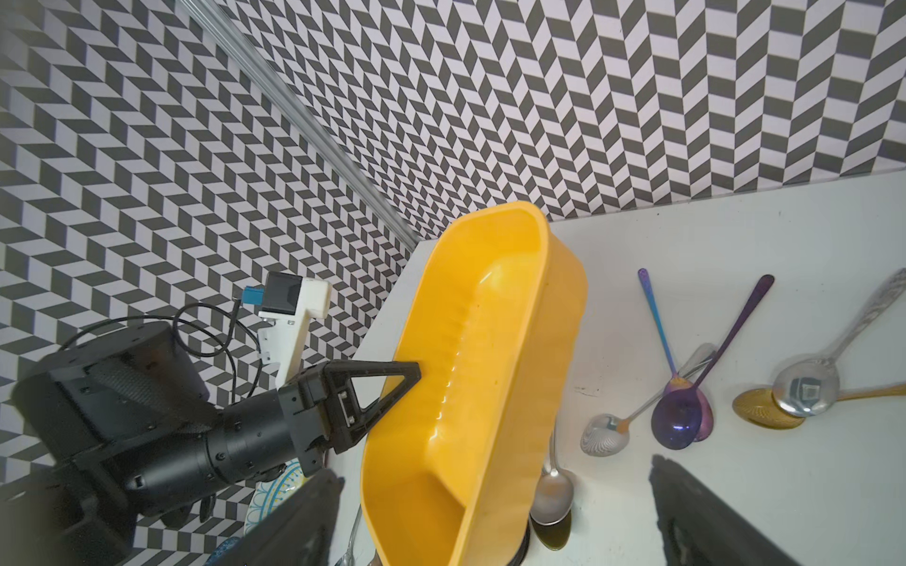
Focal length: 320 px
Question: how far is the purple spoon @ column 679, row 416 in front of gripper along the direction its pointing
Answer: Approximately 16cm.

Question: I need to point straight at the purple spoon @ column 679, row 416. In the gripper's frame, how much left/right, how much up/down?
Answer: It's 19cm to the right and 14cm down in the gripper's frame.

